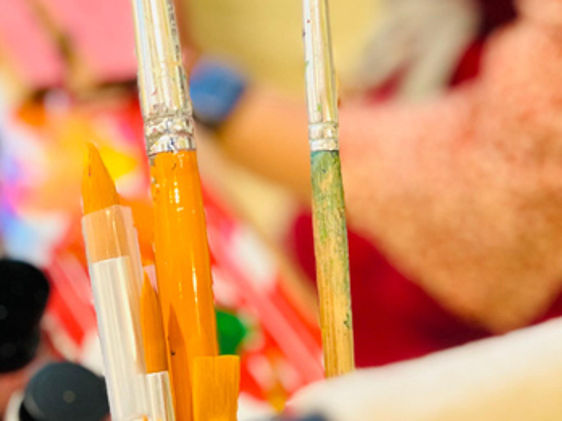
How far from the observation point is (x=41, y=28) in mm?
696

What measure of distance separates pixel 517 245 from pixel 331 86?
0.25 meters

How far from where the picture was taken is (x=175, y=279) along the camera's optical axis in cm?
24

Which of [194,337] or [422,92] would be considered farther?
[422,92]

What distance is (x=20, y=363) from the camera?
418mm

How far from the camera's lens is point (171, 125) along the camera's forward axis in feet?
0.79

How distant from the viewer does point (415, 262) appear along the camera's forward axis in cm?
51

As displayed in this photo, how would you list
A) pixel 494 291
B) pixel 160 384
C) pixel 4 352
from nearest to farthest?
pixel 160 384
pixel 4 352
pixel 494 291

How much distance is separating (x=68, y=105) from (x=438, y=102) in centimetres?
31

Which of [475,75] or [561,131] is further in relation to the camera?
[475,75]

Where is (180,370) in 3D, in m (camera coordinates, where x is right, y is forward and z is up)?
(-0.03, 0.25, -0.05)

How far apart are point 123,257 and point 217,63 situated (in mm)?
450

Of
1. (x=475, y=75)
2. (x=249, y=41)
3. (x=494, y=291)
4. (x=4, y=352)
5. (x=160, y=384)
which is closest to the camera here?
(x=160, y=384)

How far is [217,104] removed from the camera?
0.63 meters

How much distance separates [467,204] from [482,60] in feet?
0.54

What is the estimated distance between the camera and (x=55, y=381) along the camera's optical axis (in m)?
0.37

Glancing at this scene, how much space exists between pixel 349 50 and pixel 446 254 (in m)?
0.69

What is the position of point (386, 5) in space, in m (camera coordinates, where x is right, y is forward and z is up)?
(0.09, 0.72, 0.17)

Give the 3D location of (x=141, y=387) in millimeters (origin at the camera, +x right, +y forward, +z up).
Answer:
(-39, 241, -49)

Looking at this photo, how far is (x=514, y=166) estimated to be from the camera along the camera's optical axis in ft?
1.47

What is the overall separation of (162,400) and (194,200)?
0.18 feet

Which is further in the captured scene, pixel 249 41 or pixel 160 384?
pixel 249 41

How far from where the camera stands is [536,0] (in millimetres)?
436
